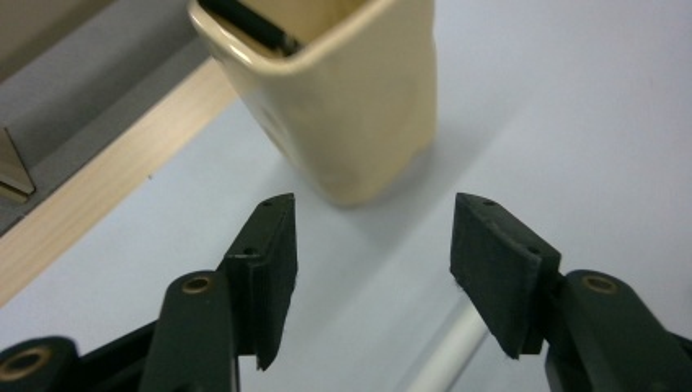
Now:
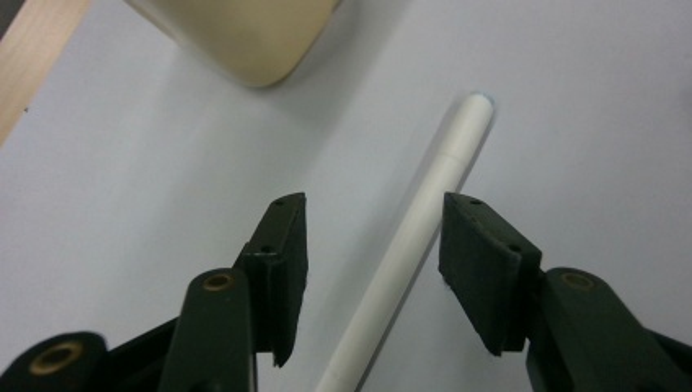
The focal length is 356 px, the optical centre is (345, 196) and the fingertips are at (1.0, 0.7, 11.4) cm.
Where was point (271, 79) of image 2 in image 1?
[353, 199]
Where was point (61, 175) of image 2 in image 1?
[162, 235]
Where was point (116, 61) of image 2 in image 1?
[230, 157]
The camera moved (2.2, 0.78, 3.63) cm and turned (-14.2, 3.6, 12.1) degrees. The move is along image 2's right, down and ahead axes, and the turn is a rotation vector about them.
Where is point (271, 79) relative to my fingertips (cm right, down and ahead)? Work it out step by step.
Same point in image 1: (353, 199)
Lens distortion: small
Without the rotation = (353, 199) rotated by (14.2, -3.6, -12.1) degrees = (322, 110)
Disparity in x = 322 - 271 = 51 px
Pixels from centre = 322 - 345 = -23 px
Depth = (focal length * move right - pixels from centre * move ahead) / disparity = (356 * 2.2 - (-23) * 3.63) / 51 = (783.2 - (-83.49)) / 51 = 866.69 / 51 = 17.0 cm
Right of the camera = (x - centre x) * depth / focal length = (271 - 345) * 17.0 / 356 = -3.5 cm
Down from the camera = (y - centre y) * depth / focal length = (79 - 196) * 17.0 / 356 = -5.6 cm
From the fingertips = (right, down, depth) - fingertips = (-3.5, -5.6, 17.0) - (1.0, 0.7, 11.4) = (-4.5, -6.3, 5.6) cm
Between the fingers? no
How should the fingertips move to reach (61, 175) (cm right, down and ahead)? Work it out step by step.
Same point in image 1: (162, 235)
Lens distortion: small
Without the rotation = (162, 235) rotated by (14.2, -3.6, -12.1) degrees = (138, 188)
Disparity in x = 138 - 61 = 77 px
Pixels from centre = 138 - 345 = -207 px
Depth = (focal length * move right - pixels from centre * move ahead) / disparity = (356 * 2.2 - (-207) * 3.63) / 77 = (783.2 - (-751.41)) / 77 = 1534.61 / 77 = 19.9 cm
Right of the camera ~ -16.1 cm
Down from the camera ~ -1.2 cm
From the fingertips = (right, down, depth) - fingertips = (-16.1, -1.2, 19.9) - (1.0, 0.7, 11.4) = (-17.1, -1.9, 8.5) cm
Between the fingers? no
